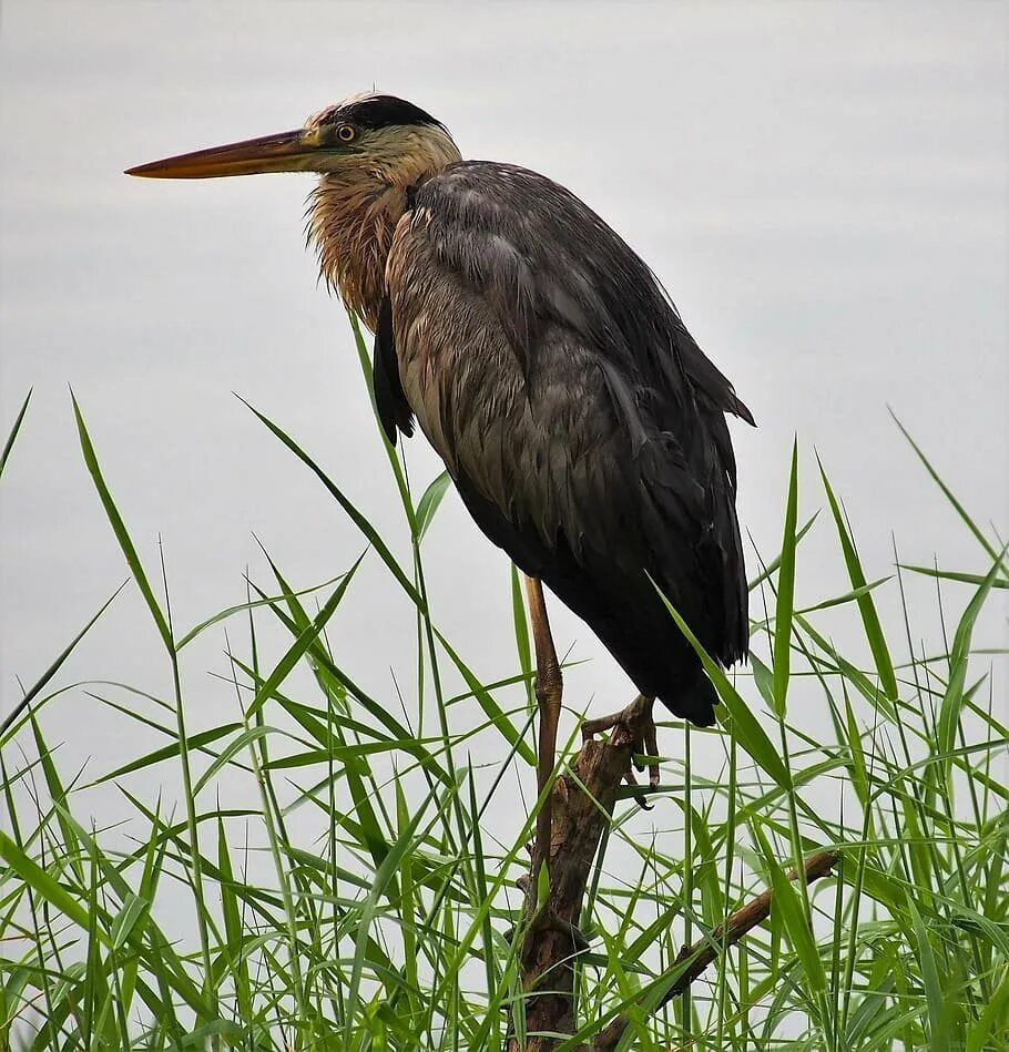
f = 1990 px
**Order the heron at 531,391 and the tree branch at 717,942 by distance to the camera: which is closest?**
the tree branch

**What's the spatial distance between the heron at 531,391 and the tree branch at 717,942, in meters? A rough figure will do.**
0.45 meters

